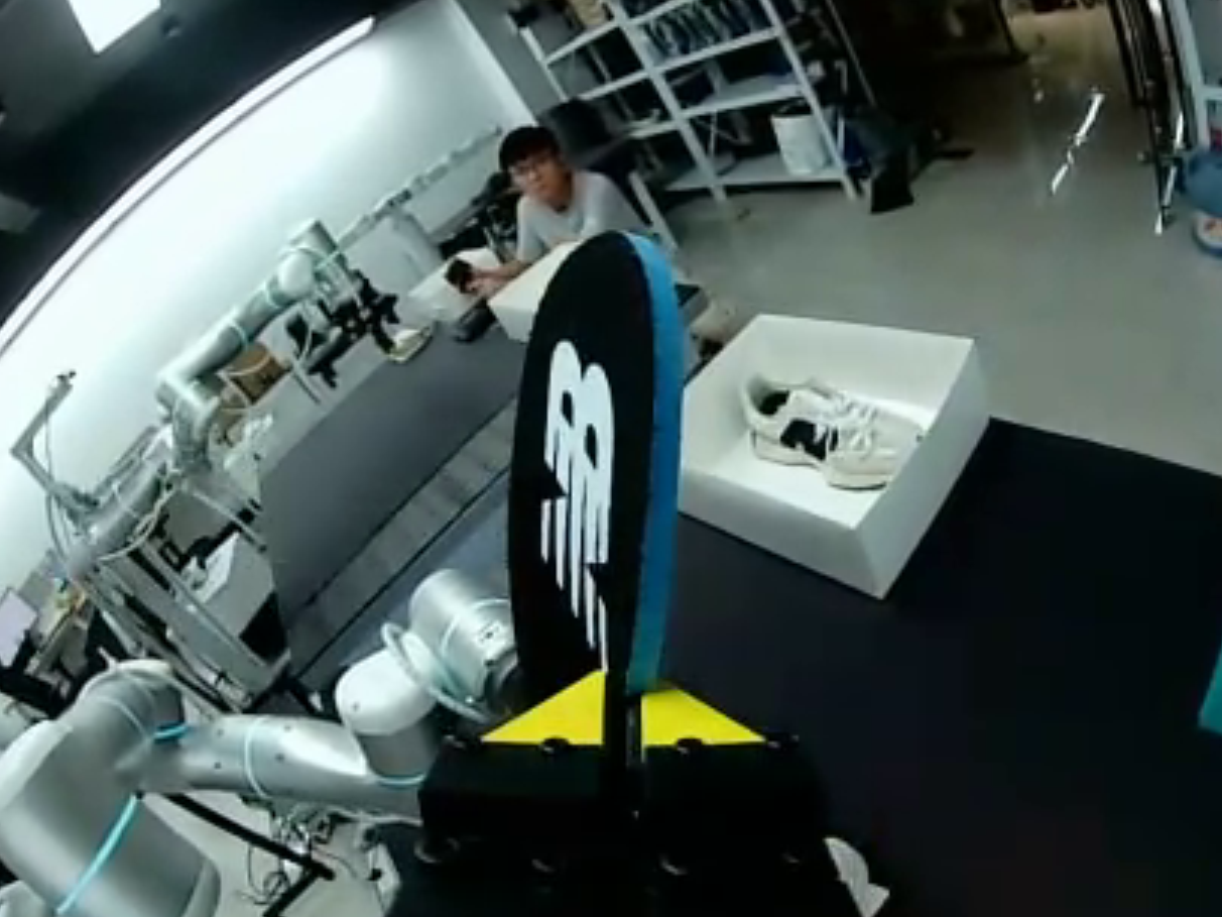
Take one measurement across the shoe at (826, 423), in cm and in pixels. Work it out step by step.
Physical size ~ 10.7 cm
Endpoints: (811, 464), (839, 390)
Size in the image = sqrt((839 - 811)**2 + (464 - 390)**2) = 79 px
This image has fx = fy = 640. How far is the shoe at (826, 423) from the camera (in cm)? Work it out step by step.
Distance = focal length * physical size / size in the image = 640 * 10.7 / 79 = 86.7 cm
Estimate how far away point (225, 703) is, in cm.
171.8
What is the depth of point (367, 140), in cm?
402.5
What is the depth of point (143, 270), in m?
3.337
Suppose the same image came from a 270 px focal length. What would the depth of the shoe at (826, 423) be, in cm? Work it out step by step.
Distance = focal length * physical size / size in the image = 270 * 10.7 / 79 = 36.6 cm
